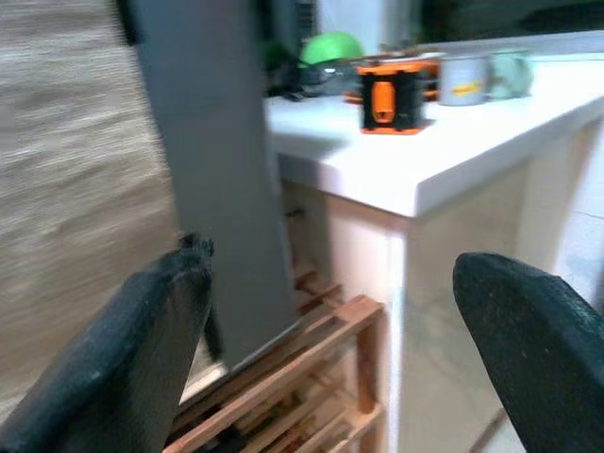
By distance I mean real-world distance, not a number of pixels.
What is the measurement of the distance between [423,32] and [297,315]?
937 mm

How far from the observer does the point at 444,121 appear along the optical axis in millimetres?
562

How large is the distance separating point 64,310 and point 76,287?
0.016 m

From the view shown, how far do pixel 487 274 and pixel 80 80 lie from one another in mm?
219

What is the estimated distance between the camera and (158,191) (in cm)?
24.9

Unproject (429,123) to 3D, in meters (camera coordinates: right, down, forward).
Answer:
(0.180, -0.148, 0.553)

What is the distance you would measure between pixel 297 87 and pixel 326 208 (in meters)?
0.569

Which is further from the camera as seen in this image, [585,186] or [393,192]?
[585,186]

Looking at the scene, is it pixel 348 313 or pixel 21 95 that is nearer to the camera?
pixel 21 95

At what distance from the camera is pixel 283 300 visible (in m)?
0.381

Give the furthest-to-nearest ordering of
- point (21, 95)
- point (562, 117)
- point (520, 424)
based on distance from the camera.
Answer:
point (562, 117)
point (21, 95)
point (520, 424)

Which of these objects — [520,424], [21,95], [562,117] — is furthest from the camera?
[562,117]

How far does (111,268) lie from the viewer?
0.243m

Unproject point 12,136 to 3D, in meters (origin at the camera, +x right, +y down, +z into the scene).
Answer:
(-0.147, -0.045, 0.193)

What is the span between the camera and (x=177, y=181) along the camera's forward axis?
0.845 feet

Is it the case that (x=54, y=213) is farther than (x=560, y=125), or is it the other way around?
(x=560, y=125)

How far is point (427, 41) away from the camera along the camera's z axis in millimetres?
1034

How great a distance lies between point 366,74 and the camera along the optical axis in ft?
1.623

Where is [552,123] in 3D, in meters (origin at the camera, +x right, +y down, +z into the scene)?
(0.348, -0.145, 0.538)

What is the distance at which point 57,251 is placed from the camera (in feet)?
0.722

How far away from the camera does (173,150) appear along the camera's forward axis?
25.0cm

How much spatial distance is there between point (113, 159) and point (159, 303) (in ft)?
0.615

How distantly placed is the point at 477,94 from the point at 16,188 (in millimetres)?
683
